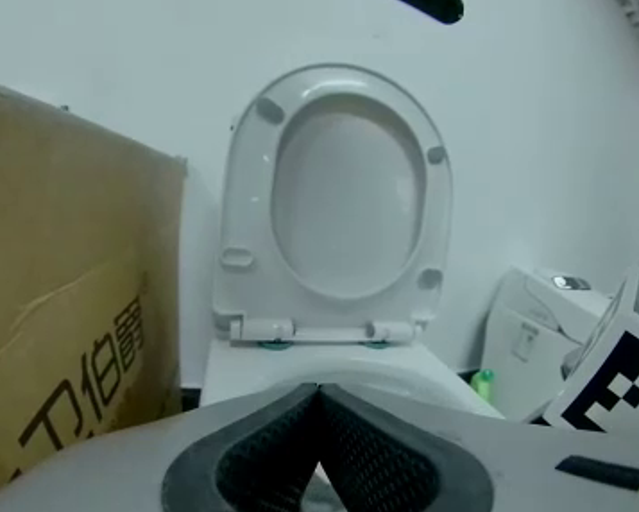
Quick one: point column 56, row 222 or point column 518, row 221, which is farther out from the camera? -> It's point column 518, row 221.
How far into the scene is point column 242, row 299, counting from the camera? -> It's about 332 mm away.
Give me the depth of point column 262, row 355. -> That's 346 mm.
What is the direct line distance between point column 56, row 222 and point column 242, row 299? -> Best guess: 225 mm.
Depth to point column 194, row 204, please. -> Looks like 516 mm.
